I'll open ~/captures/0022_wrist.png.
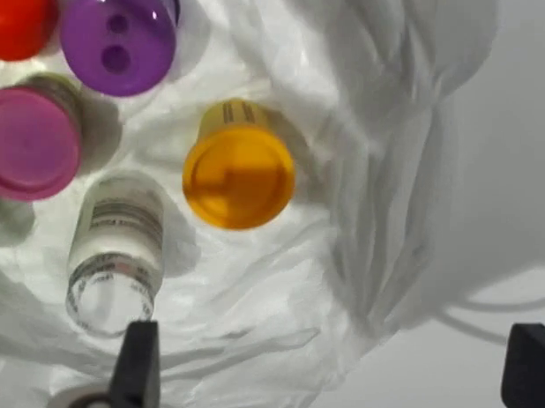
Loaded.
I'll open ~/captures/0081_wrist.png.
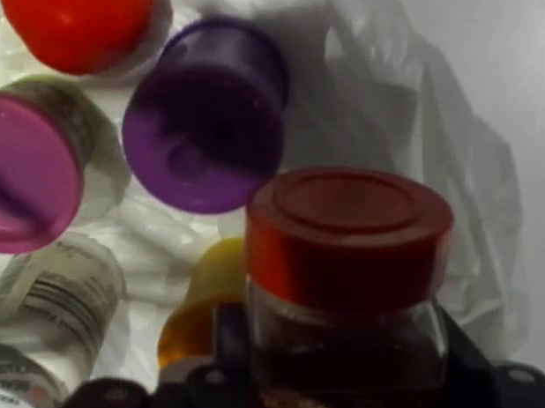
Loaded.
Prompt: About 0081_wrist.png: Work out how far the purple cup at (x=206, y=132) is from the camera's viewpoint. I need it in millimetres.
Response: approximately 175mm

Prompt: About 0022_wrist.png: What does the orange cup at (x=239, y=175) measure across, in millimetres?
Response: approximately 51mm

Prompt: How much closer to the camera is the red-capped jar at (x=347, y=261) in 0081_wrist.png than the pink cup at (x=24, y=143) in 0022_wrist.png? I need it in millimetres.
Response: 159mm

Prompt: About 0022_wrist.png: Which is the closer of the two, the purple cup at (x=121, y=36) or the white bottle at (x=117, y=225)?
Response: the purple cup

